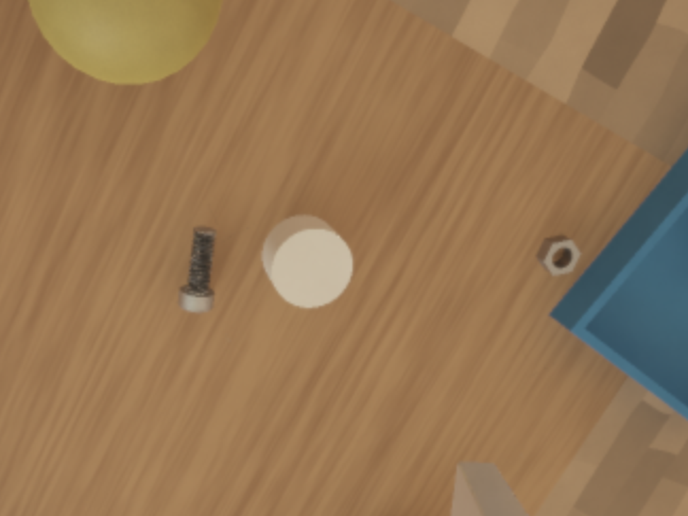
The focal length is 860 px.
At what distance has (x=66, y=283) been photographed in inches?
14.04

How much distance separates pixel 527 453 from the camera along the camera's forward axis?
0.453 meters

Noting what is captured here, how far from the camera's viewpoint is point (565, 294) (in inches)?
16.78

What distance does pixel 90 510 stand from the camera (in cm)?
39.4

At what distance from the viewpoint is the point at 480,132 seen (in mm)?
387

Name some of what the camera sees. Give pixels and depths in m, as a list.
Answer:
- cylinder (306, 262): 0.361 m
- bolt (198, 272): 0.359 m
- nut (551, 249): 0.406 m

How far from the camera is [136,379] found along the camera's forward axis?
1.244 feet

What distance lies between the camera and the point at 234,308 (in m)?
0.381
